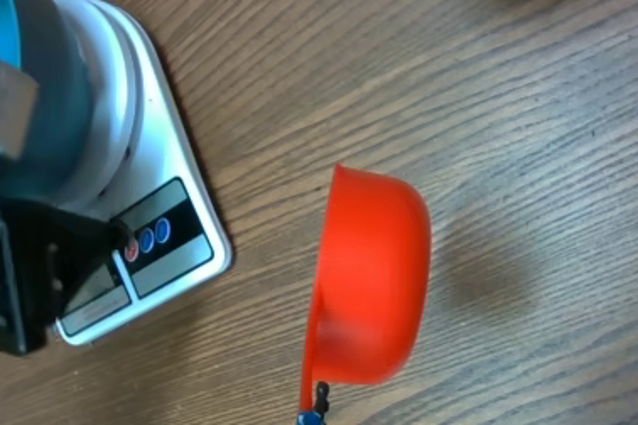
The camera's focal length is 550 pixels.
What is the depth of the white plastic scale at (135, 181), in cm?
35.1
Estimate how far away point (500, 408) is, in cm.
27.4
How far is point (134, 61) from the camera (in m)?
0.343
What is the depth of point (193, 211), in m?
0.331
